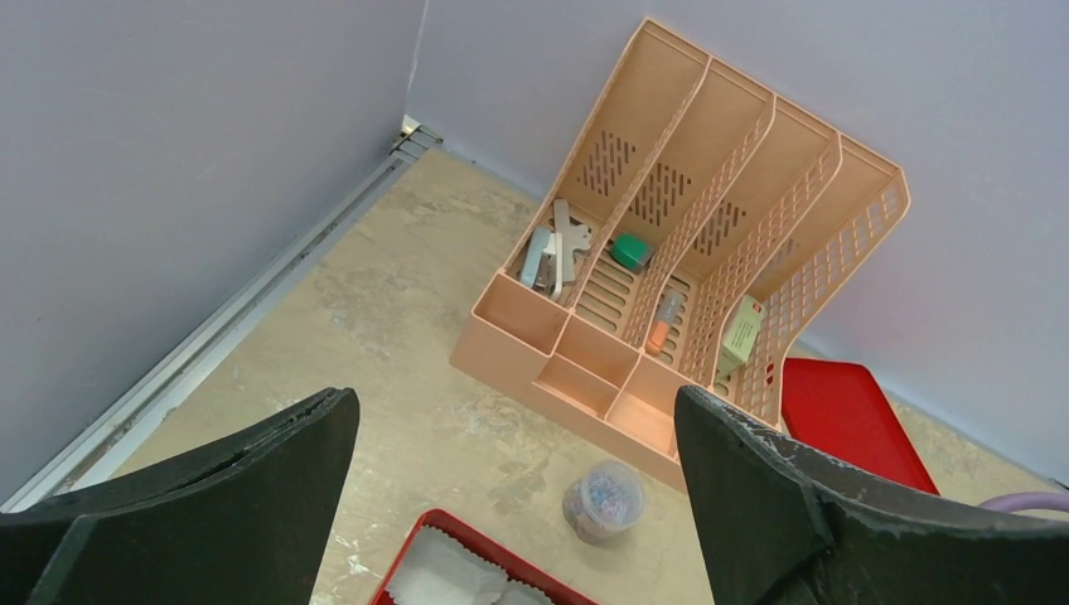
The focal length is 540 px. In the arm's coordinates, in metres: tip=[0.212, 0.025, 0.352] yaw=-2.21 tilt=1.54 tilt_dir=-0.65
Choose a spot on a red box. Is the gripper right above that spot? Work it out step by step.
Red box: pixel (521, 572)
Going straight down, the gripper lands: below the picture
Error right in the picture ≈ 0.105 m
Error up in the picture ≈ 0.038 m
Picture right, in the arm's axes = (cos(yaw), sin(yaw)) = (cos(-2.21), sin(-2.21)) = (-0.597, -0.803)
Picture up, in the arm's axes = (-sin(yaw), cos(yaw)) = (0.803, -0.597)
Move = error right × picture right + error up × picture up = 0.105 × (-0.597, -0.803) + 0.038 × (0.803, -0.597) = (-0.032, -0.107) m
Goal = tip + move = (0.212, 0.025) + (-0.032, -0.107) = (0.180, -0.082) m
Distance to move = √((-0.032)² + (-0.107)²) = 0.112 m
Lined up (within 0.02 m)? 0.112 ≥ 0.02, so no
